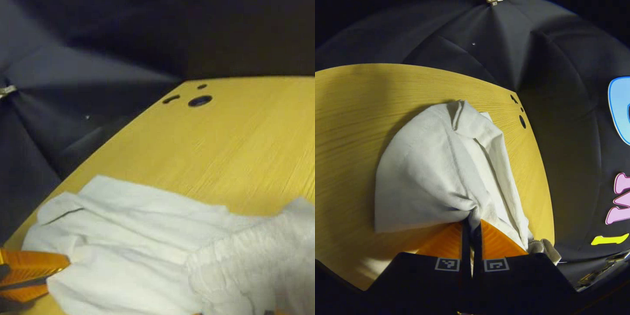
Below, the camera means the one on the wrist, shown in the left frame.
Is the spot at pixel (62,79) more than 0.42 m from where the picture was taken? (yes/no) -> Yes
What is the distance between the camera and the spot at pixel (130,18)? Round it. -> Approximately 0.57 m.
Pick the nearer of the spot at pixel (149,52) and the spot at pixel (281,167). -> The spot at pixel (281,167), I think.
Is the camera more than 0.22 m away from the spot at pixel (245,154)? (yes/no) -> Yes
